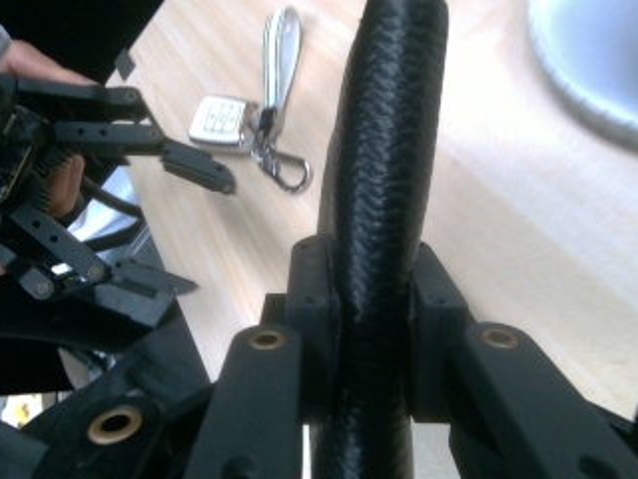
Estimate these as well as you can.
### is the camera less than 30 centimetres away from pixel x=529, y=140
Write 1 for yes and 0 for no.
1

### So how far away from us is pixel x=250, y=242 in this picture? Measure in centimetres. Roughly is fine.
28

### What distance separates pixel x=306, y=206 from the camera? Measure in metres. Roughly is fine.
0.26

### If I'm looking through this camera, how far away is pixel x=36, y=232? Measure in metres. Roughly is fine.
0.20

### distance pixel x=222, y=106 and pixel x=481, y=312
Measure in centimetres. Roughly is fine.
23

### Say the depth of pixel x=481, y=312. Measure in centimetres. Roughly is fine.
19

